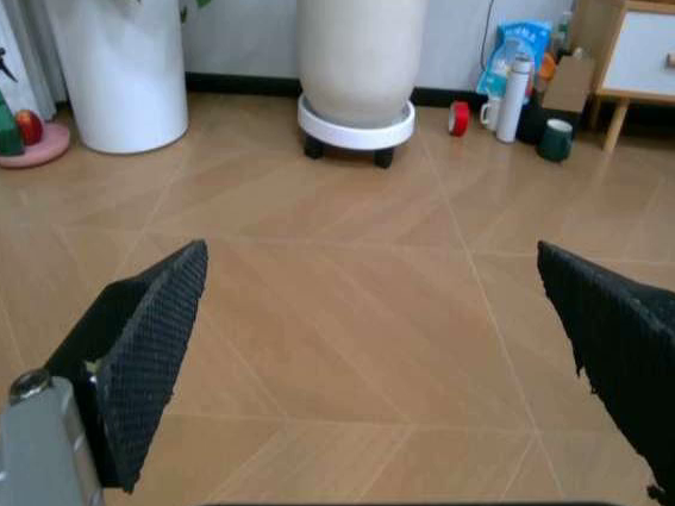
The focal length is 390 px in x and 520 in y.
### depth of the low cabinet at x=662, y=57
About 1267 mm from the camera.

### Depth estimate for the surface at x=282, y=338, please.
Somewhere near 731 mm.

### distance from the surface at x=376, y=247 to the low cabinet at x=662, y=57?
About 1137 mm.

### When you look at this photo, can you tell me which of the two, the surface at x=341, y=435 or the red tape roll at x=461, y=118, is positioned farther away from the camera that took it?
The red tape roll at x=461, y=118 sits farther back.

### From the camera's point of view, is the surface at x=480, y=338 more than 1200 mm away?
No

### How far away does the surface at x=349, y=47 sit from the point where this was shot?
Somewhere near 1050 mm.

